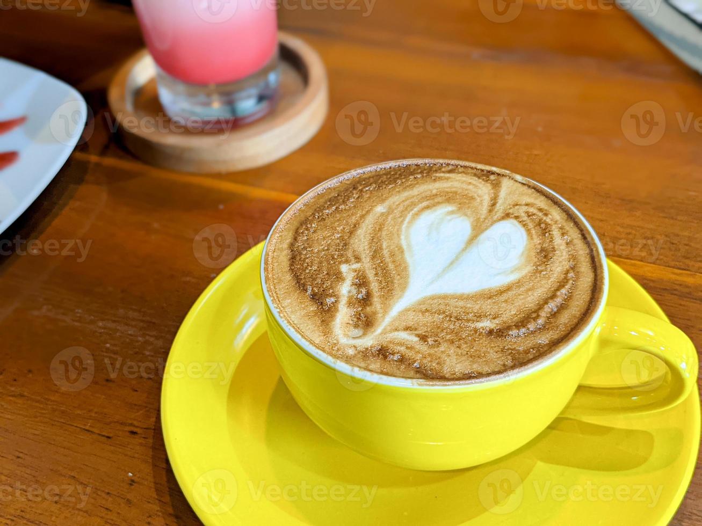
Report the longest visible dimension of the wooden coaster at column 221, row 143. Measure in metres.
0.092 metres

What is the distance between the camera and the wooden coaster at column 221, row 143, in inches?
16.3 inches

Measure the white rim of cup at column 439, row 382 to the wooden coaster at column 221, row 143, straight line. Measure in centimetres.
19.4 centimetres

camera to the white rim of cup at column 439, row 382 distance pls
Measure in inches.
10.2 inches

